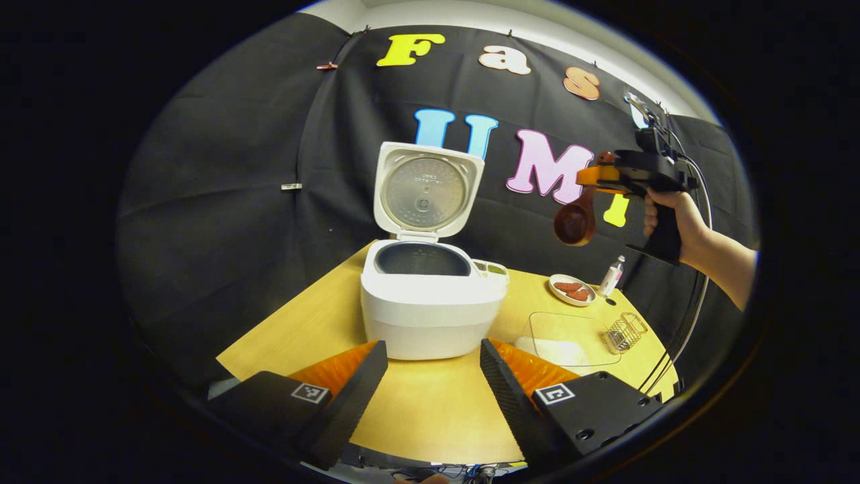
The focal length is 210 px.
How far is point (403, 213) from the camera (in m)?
0.522
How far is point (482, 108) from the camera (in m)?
0.678
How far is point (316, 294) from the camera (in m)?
0.479
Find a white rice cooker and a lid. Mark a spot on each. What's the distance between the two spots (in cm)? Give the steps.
White rice cooker: at (434, 291), depth ≈ 29.5 cm
Lid: at (428, 175), depth ≈ 47.4 cm
Gap across the image ≈ 25.9 cm
Depth gap = 47.4 − 29.5 = 17.9 cm
Straight-line distance = √(gap across the image² + depth gap²) = √(25.9² + 17.9²) = 31.5 cm
